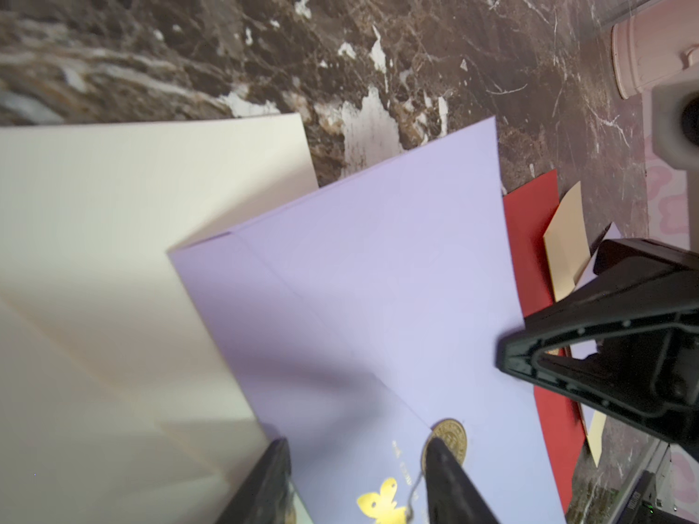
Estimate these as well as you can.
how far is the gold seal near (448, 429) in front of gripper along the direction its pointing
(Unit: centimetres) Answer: About 3.2 centimetres.
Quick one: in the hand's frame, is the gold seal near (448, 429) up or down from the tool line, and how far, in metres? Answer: Move the gripper 0.029 metres down.
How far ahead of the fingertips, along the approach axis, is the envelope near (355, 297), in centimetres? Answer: I'd say 3.3 centimetres.
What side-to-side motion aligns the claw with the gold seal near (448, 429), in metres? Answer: Estimate: 0.039 metres right.
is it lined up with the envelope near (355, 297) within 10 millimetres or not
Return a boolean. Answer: False
